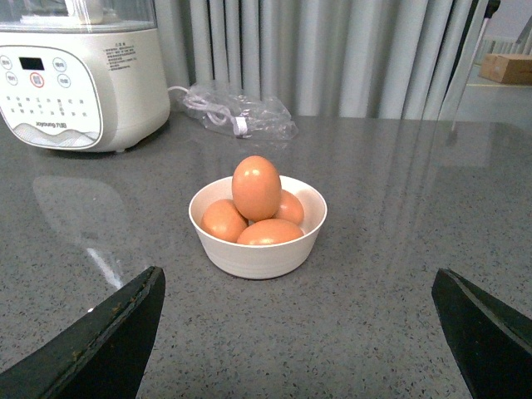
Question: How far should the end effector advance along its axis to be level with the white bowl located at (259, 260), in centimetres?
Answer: 12.0 cm

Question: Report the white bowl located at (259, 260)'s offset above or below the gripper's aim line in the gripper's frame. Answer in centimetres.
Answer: down 9.3 cm

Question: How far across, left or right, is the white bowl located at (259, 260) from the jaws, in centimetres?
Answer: left 1.4 cm

